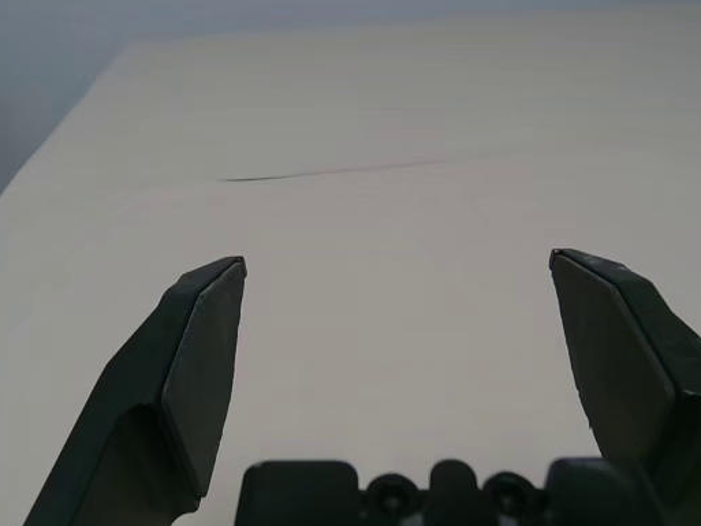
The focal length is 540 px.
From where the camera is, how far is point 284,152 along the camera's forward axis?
1.506 ft

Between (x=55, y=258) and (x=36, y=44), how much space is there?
57.6 cm

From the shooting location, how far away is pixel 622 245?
1.103 feet

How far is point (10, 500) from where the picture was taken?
218 millimetres

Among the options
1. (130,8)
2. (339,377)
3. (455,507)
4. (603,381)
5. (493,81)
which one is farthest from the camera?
(130,8)

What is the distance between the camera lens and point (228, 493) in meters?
0.214

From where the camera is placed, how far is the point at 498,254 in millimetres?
337

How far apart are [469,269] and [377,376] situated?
9.9 cm

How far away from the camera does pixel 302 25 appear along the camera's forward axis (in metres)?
0.765

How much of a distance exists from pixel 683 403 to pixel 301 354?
0.724 feet

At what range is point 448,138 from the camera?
465mm

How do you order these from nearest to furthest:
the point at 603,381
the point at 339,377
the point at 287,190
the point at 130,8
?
the point at 603,381 < the point at 339,377 < the point at 287,190 < the point at 130,8

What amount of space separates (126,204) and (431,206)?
0.748ft

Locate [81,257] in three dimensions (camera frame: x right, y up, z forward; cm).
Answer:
(-17.9, 0.4, 35.9)

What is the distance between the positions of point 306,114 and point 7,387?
35.0 cm

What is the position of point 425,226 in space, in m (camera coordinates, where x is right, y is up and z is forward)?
(0.051, 0.025, 0.367)

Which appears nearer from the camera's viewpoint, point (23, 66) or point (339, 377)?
point (339, 377)

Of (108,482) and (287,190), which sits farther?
(287,190)

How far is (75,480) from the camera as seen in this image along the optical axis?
67 mm

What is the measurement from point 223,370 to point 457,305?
21.3cm

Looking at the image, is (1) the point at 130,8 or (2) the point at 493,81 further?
(1) the point at 130,8

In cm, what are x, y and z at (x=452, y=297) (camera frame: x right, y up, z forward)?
(5.9, -2.0, 31.0)

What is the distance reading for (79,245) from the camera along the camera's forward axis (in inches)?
14.58
